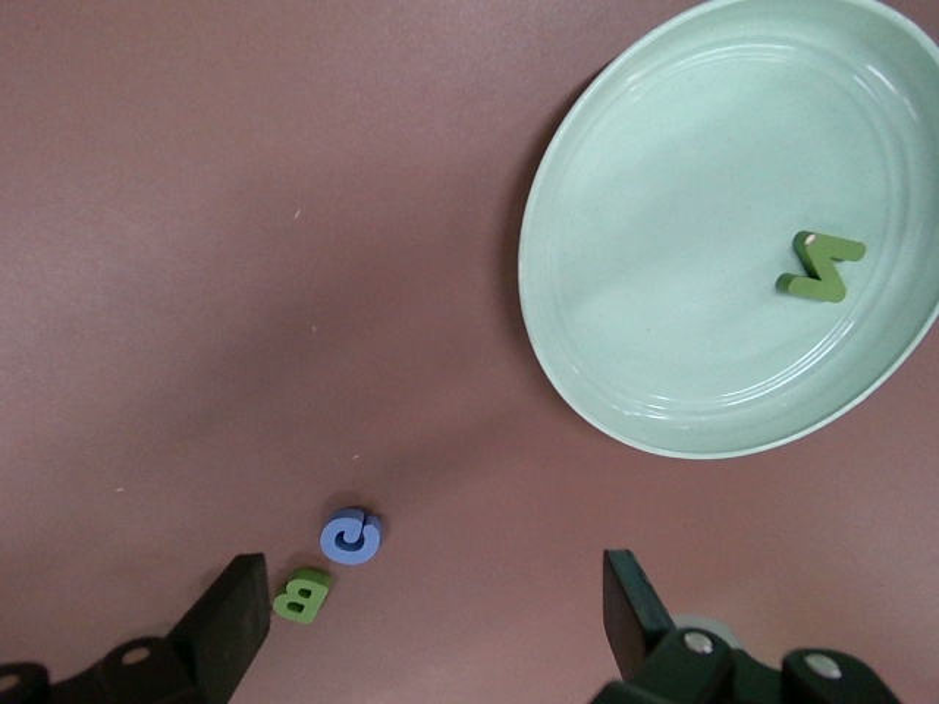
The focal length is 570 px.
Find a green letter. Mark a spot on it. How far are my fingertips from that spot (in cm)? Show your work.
Where the fingertips would meet: pixel (435, 561), depth ≈ 16.4 cm
Green letter: pixel (819, 269), depth ≈ 26.1 cm
Forward = object depth - fingertip depth = 26.1 - 16.4 = 9.7 cm
Right of the fingertips ≈ 17.1 cm
Down from the fingertips ≈ -9.9 cm
Straight-line distance = √(forward² + right² + down²) = √(9.7² + 17.1² + (-9.9)²) = 22.0 cm
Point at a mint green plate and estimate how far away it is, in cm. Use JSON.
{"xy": [691, 266], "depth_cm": 26.3}
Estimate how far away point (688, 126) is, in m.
0.240
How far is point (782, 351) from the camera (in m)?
0.282
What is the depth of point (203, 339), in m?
0.263
